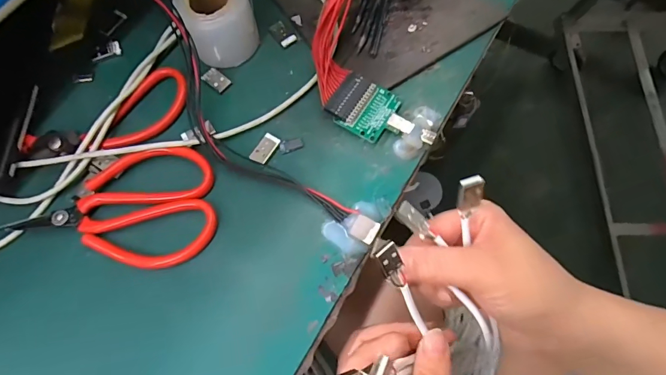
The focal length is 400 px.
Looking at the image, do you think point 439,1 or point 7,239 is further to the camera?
point 439,1

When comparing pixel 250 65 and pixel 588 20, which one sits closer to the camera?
pixel 250 65

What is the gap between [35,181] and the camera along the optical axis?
263mm

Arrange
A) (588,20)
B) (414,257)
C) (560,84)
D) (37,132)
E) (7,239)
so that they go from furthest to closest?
(588,20) → (560,84) → (37,132) → (7,239) → (414,257)

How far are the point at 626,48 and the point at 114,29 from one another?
4.155 feet

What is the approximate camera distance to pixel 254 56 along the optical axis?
29.2cm

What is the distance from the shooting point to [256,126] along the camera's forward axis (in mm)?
268

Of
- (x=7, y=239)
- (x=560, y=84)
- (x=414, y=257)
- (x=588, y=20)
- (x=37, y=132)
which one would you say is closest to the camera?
(x=414, y=257)

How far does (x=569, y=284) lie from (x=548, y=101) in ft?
3.327

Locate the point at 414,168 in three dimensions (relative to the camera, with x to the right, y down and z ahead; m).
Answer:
(0.051, -0.012, 0.253)

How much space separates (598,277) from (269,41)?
1.009 m

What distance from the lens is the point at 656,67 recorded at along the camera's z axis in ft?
4.123

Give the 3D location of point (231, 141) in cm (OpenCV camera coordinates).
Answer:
(-6.6, -3.0, 26.3)

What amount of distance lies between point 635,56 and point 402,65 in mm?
1152

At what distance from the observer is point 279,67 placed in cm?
28.8

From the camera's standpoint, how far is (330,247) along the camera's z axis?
0.239 meters

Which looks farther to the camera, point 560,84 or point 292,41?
point 560,84

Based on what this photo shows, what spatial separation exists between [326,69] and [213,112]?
83 millimetres

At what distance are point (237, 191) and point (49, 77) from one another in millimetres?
167

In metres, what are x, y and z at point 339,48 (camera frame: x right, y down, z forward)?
(0.005, -0.098, 0.283)

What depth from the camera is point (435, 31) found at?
282 mm

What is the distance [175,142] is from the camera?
25.8cm

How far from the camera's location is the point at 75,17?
0.299m
